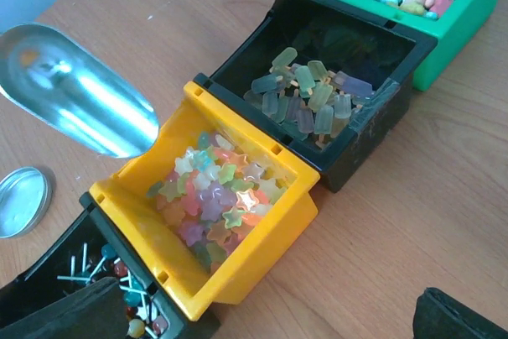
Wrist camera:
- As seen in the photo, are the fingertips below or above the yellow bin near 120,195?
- below
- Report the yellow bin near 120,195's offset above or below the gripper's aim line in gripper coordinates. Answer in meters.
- down: 0.054 m
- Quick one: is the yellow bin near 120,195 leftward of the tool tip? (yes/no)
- yes
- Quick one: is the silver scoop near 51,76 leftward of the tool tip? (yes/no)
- yes
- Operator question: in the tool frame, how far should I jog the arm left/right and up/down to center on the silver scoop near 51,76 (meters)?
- left: 0.161 m, up: 0.041 m
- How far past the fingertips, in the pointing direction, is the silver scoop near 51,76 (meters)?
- 0.171 m
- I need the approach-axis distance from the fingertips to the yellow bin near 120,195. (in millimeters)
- 170 mm
